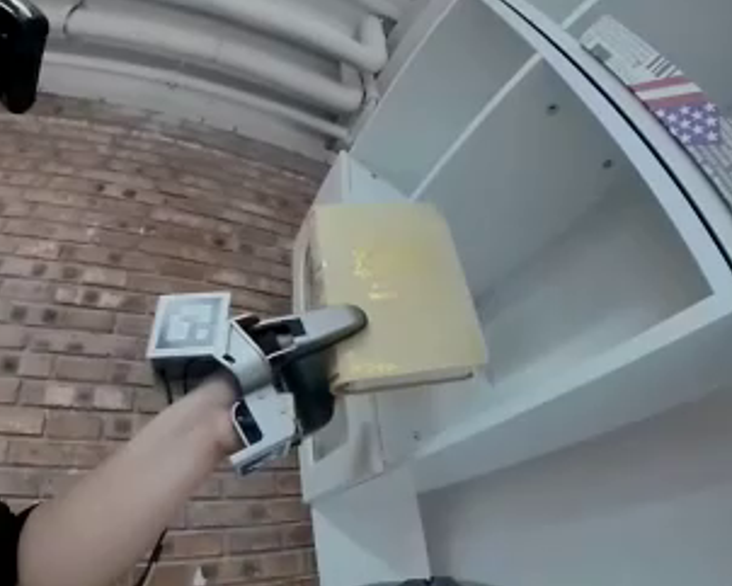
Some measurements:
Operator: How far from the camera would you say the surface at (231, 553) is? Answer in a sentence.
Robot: Seen from the camera, the surface at (231, 553) lies at a depth of 58.9 cm.
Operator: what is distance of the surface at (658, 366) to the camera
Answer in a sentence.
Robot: As far as I can tell, the surface at (658, 366) is 20.3 cm from the camera.
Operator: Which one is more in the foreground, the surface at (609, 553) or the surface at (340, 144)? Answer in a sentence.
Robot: Of the surface at (609, 553) and the surface at (340, 144), the camera is closer to the surface at (609, 553).
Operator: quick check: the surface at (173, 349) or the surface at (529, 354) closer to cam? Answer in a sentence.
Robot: Of the surface at (173, 349) and the surface at (529, 354), the lower depth value goes to the surface at (173, 349).
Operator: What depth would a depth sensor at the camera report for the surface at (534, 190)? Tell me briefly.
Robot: The surface at (534, 190) sits 47.7 cm from the camera.
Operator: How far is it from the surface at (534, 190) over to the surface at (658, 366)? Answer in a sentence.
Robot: The surface at (658, 366) lies at a distance from the surface at (534, 190) of about 33.4 cm.
